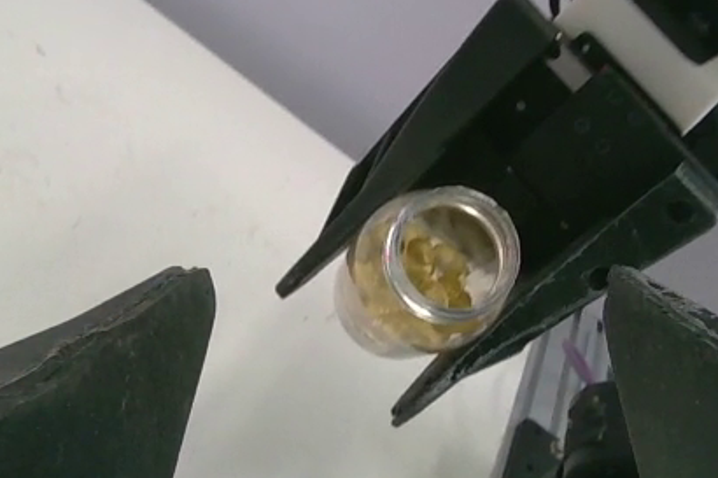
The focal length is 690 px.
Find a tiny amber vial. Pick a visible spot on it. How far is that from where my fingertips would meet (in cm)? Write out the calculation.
Where the fingertips would meet: at (404, 283), depth ≈ 14.9 cm
Tiny amber vial: at (428, 275), depth ≈ 19.2 cm
Ahead = object depth − fingertip depth = 19.2 − 14.9 = 4.3 cm
Right of the fingertips ≈ 0.7 cm
Down from the fingertips ≈ 0.3 cm
Total distance = √(ahead² + right² + down²) = √(4.3² + 0.7² + 0.3²) = 4.4 cm
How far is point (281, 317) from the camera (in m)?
0.508
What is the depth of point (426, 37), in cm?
67.7
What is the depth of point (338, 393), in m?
0.488
